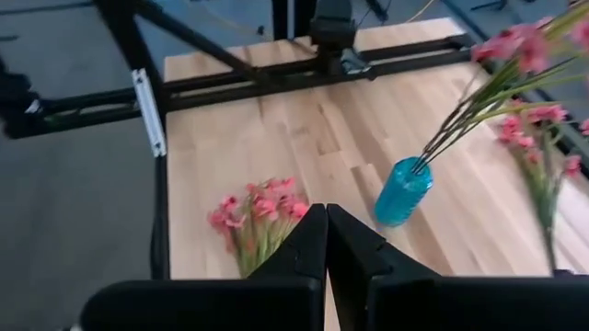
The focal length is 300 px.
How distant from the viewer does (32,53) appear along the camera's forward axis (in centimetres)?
205.7

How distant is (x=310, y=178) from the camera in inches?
20.90

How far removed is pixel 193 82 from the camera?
644mm

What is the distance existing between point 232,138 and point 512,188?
52.0 cm

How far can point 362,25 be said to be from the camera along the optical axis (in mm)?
2377

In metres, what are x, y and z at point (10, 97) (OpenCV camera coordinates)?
(-0.515, -0.120, 0.526)

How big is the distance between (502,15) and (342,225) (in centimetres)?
319.7

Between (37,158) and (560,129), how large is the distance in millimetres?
2216

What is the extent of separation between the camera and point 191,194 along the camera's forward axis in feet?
1.681

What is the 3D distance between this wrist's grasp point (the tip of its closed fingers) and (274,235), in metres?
0.376

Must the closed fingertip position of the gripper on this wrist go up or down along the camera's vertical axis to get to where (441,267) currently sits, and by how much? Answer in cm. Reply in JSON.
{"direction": "down", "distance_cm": 13.5}

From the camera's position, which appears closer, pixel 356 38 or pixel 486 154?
pixel 486 154

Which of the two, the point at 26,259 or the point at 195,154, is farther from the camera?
the point at 26,259

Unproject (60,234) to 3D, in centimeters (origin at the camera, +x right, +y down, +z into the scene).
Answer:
(-112.2, 32.7, 138.0)

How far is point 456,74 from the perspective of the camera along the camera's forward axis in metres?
0.699

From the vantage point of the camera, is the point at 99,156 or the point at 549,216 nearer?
the point at 549,216

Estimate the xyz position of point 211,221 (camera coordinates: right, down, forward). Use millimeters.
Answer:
(-144, 91, 485)

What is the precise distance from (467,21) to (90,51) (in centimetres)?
290.5

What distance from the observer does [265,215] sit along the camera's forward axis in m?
0.489

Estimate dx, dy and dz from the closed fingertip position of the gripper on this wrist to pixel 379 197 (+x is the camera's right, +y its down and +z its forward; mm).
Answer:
(117, 32, 364)

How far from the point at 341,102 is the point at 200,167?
0.321 metres

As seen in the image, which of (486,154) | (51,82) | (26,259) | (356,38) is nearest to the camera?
(486,154)

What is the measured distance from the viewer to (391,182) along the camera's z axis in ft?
1.385

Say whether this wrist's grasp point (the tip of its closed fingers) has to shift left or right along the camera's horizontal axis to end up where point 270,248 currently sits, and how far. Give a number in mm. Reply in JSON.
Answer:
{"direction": "left", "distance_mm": 56}

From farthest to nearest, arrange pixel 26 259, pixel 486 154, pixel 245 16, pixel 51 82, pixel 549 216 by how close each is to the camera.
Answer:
pixel 245 16 → pixel 51 82 → pixel 26 259 → pixel 486 154 → pixel 549 216

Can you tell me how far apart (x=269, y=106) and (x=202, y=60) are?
8.68 inches

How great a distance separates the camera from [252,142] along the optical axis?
575mm
